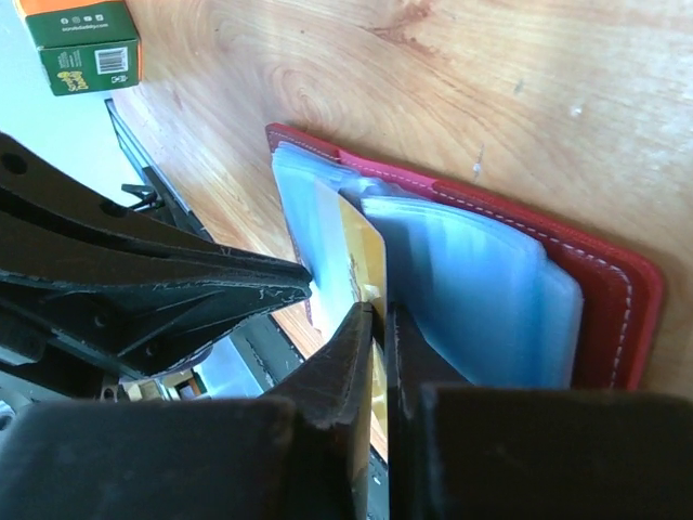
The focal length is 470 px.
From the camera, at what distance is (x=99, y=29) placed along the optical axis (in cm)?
34.7

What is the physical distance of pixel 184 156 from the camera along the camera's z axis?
37.7 cm

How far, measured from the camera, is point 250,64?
20.0 centimetres

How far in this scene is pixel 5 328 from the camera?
0.507 ft

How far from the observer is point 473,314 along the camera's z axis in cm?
11.5

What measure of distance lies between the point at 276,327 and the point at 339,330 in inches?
8.24

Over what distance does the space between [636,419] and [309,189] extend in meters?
0.143

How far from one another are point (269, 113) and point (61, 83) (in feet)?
0.887

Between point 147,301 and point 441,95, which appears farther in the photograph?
point 147,301

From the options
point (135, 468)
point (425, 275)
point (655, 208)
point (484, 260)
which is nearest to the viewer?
point (135, 468)

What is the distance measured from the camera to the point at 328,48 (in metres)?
0.144

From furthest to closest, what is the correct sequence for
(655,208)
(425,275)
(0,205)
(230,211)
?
(230,211)
(0,205)
(425,275)
(655,208)

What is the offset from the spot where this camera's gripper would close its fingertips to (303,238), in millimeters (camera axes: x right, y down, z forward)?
(-22, -26, 43)

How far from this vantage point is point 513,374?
0.357ft

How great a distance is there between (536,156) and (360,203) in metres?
0.060

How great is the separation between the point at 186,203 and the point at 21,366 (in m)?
0.289

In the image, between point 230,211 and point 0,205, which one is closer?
point 0,205

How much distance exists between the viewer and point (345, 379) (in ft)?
0.275

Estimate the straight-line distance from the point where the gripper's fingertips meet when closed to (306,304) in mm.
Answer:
83

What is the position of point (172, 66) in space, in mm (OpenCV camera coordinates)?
(-113, -127, 311)

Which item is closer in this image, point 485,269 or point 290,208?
point 485,269

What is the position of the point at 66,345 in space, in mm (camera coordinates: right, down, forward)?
(-101, 31, 175)

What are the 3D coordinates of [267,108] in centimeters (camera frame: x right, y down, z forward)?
(-3.3, -6.5, 20.1)

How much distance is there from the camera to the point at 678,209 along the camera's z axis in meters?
0.072

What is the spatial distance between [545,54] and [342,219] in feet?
0.269

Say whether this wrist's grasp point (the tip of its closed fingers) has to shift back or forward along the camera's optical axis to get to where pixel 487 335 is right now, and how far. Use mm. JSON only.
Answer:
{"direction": "back", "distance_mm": 37}

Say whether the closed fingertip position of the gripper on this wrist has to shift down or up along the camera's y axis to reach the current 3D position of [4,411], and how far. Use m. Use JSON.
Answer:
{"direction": "down", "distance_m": 0.256}
